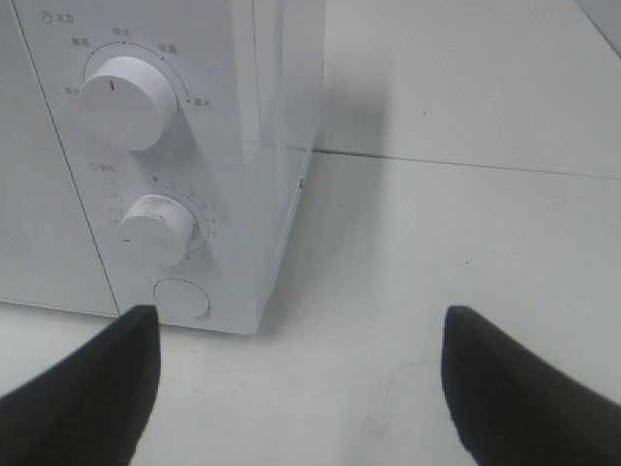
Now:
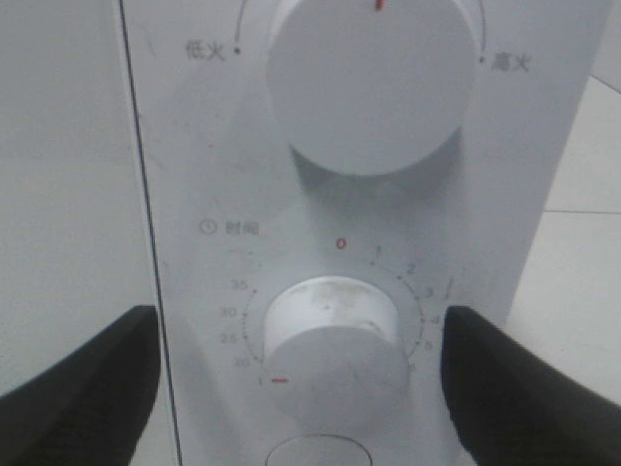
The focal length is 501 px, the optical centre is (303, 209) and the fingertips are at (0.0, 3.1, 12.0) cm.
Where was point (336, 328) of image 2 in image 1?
[142, 217]
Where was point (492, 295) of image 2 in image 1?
[235, 209]
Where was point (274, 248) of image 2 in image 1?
[125, 178]
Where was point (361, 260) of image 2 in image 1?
[167, 187]
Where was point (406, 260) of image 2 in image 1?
[188, 188]
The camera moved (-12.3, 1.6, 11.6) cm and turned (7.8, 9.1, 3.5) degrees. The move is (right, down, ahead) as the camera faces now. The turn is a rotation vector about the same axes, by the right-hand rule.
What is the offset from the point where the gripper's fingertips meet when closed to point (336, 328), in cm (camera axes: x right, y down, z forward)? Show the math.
In image 1: (142, 217)
Lens distortion: small
Without the rotation = (142, 217) rotated by (-7.8, -9.1, -3.5) degrees = (49, 302)
Parallax in x = 49 - 336 = -287 px
Pixels from centre = 49 - 303 = -254 px
Depth = (focal length * move right - pixels from centre * move ahead) / parallax = (501 * (-12.3) - (-254) * 11.6) / (-287) = (-6162.3 - (-2946.4)) / (-287) = -3215.9 / (-287) = 11.2 cm
Right of the camera = (x - centre x) * depth / focal length = (336 - 303) * 11.2 / 501 = 0.7 cm
Down from the camera = (y - centre y) * depth / focal length = (328 - 209) * 11.2 / 501 = 2.7 cm
Offset = (right, down, depth) - fingertips = (0.7, 2.7, 11.2) - (0.0, 3.1, 12.0) = (0.7, -0.4, -0.8) cm
Between the fingers? yes
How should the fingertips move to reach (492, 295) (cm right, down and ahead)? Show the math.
In image 1: (235, 209)
Lens distortion: small
Without the rotation = (235, 209) rotated by (-7.8, -9.1, -3.5) degrees = (153, 286)
Parallax in x = 153 - 492 = -339 px
Pixels from centre = 153 - 303 = -150 px
Depth = (focal length * move right - pixels from centre * move ahead) / parallax = (501 * (-12.3) - (-150) * 11.6) / (-339) = (-6162.3 - (-1740)) / (-339) = -4422.3 / (-339) = 13.0 cm
Right of the camera = (x - centre x) * depth / focal length = (492 - 303) * 13.0 / 501 = 4.9 cm
Down from the camera = (y - centre y) * depth / focal length = (295 - 209) * 13.0 / 501 = 2.2 cm
Offset = (right, down, depth) - fingertips = (4.9, 2.2, 13.0) - (0.0, 3.1, 12.0) = (4.9, -0.9, 1.0) cm
Between the fingers? maybe
